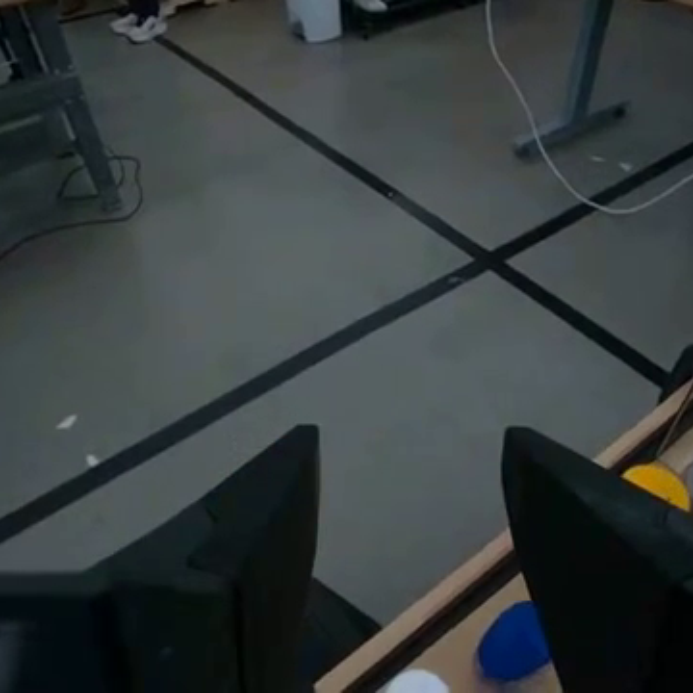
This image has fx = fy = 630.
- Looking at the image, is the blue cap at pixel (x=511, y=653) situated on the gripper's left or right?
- Right for the blue cap at pixel (x=511, y=653).
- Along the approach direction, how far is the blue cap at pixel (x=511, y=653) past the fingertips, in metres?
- Roughly 0.218 m ahead of the tips.
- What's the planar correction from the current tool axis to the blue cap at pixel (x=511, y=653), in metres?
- It's 0.085 m right and 0.269 m down.
